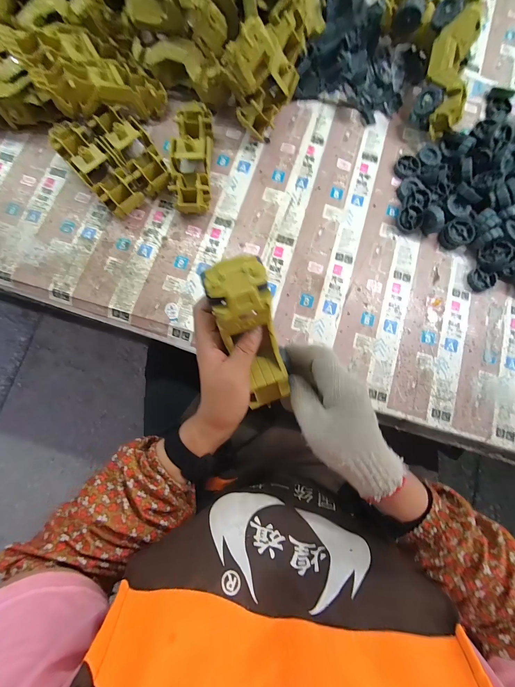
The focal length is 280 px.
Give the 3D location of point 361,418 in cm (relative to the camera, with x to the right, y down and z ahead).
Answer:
(9.9, 7.2, 26.6)

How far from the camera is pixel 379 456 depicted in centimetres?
26.6

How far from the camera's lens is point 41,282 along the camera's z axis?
0.417 metres

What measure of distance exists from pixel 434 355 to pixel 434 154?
33.4 cm

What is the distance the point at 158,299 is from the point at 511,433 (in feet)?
1.777

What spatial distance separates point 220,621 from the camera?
0.626 feet

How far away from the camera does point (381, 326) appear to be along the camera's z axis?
417 millimetres

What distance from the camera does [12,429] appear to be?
106.6cm

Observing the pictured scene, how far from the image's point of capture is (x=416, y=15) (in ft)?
1.337

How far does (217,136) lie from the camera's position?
465mm

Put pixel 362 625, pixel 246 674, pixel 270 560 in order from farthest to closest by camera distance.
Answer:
pixel 270 560 → pixel 362 625 → pixel 246 674

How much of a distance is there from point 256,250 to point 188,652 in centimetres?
42.2

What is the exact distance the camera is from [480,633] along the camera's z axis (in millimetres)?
249

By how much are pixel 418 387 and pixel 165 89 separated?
24.62 inches

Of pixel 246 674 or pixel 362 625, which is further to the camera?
pixel 362 625

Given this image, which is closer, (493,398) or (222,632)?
(222,632)

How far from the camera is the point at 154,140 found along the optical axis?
1.541 ft

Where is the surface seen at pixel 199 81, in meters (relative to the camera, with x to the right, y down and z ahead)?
(-0.088, -0.397, 0.422)

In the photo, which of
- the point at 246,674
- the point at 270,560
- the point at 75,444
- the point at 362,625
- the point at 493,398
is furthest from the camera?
the point at 75,444

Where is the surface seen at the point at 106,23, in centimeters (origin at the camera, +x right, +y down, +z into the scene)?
(-24.2, -51.1, 44.4)

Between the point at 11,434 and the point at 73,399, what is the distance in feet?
0.814

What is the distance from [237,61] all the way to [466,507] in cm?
55.7
